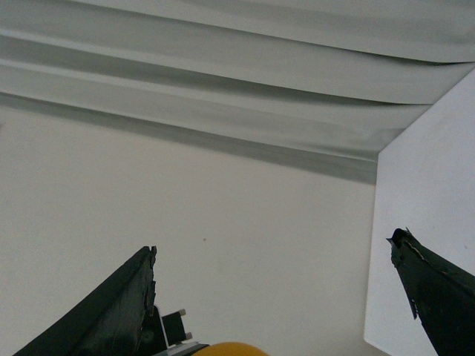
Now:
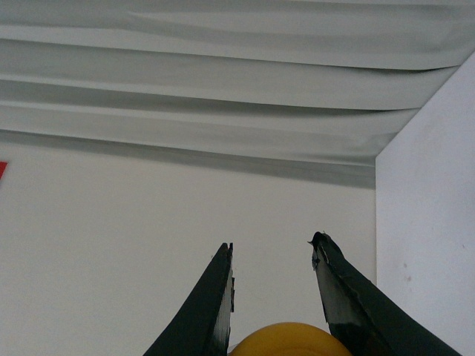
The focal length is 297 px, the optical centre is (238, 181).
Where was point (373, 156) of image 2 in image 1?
[377, 152]
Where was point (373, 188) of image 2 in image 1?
[373, 184]
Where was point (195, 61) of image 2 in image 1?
[204, 32]
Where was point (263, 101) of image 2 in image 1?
[272, 82]
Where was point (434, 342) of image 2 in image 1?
on the gripper
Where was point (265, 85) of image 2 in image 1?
[275, 65]
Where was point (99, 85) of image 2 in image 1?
[101, 51]
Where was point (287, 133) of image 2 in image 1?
[292, 120]
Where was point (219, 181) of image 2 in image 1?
[218, 164]
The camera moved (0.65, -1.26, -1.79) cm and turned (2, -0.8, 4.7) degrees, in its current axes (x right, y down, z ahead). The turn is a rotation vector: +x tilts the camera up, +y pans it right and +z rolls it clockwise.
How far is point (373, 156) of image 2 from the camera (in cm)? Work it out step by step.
Match in image 1: (377, 152)
Lens distortion: small
With the camera's turn undone = (377, 152) rotated by (-2, 0.8, -4.7) degrees = (379, 151)
Parallax in x = 379 - 373 = 6 px, too small to triangulate
Estimated depth ~ 73.3 cm
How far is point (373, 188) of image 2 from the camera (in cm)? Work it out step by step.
Match in image 1: (373, 184)
Lens distortion: small
With the camera's turn undone = (373, 184) rotated by (-2, 0.8, -4.7) degrees = (378, 183)
Parallax in x = 378 - 373 = 5 px, too small to triangulate
Estimated depth ~ 75.2 cm
